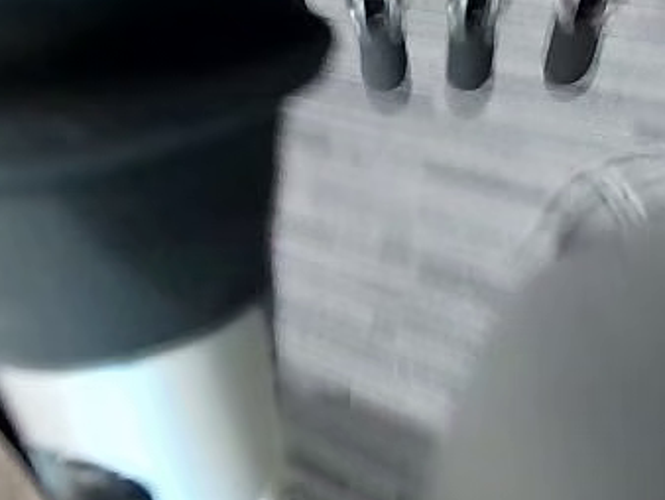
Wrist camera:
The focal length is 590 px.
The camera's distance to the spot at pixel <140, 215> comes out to 7.5 centimeters.
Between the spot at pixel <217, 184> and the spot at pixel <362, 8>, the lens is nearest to the spot at pixel <217, 184>.
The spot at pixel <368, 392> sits 79.5 centimeters from the camera.
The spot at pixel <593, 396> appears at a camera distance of 15.5 centimeters.
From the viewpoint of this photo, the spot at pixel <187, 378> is 9.6 centimeters away.
